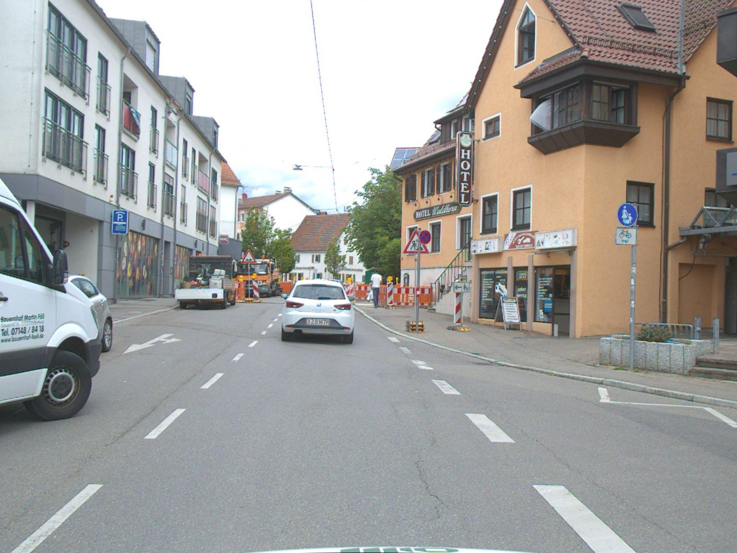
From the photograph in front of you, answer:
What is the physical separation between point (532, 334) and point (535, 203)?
415cm

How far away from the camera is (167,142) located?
135 ft

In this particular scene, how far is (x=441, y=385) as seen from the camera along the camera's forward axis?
439 inches

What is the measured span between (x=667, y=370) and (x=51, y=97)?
21321 millimetres

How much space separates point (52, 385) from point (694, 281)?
2077cm

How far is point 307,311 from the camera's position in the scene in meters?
16.8

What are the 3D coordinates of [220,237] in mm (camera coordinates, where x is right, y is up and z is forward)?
(-12181, 3075, 61219)

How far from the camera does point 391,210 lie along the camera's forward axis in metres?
54.7

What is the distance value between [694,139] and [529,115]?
5126 millimetres

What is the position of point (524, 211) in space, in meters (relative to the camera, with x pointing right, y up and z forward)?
(5.28, 2.09, 25.14)

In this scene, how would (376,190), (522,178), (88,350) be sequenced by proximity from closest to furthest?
1. (88,350)
2. (522,178)
3. (376,190)

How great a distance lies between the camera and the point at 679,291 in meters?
22.9

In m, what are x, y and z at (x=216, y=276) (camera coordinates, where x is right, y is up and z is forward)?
(-6.72, -0.01, 32.78)

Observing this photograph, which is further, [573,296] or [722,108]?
[722,108]

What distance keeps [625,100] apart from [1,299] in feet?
66.2

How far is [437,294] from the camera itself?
3747 centimetres

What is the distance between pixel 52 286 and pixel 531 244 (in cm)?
1903

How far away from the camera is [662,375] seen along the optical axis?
1311 cm

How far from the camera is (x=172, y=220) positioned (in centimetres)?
4369

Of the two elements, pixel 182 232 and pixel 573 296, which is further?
pixel 182 232

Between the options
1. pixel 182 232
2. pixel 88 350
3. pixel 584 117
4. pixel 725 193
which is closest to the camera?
pixel 88 350

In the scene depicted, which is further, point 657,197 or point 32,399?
point 657,197

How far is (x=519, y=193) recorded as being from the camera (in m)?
25.1
